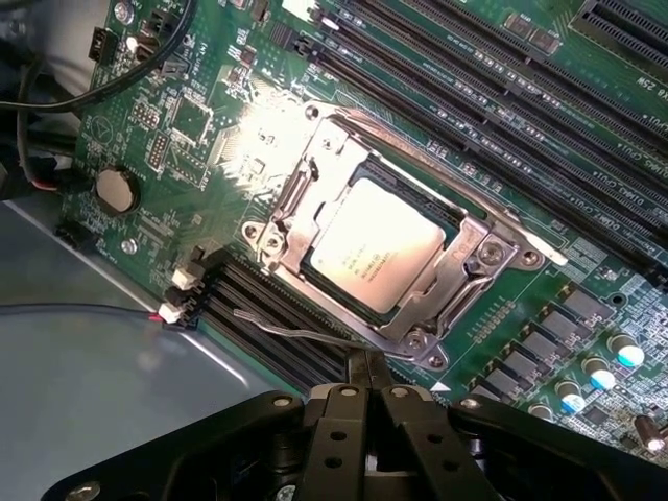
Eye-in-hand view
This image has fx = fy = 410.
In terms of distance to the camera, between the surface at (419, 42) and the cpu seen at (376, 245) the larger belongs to the cpu seen at (376, 245).
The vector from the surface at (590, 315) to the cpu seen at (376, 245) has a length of 3.0 in.
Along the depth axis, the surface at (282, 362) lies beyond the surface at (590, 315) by 2.1 in.
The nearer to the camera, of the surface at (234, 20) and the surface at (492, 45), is the surface at (492, 45).
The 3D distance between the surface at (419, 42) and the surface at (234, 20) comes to 2.7 in.
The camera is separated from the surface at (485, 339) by 6.3 in.
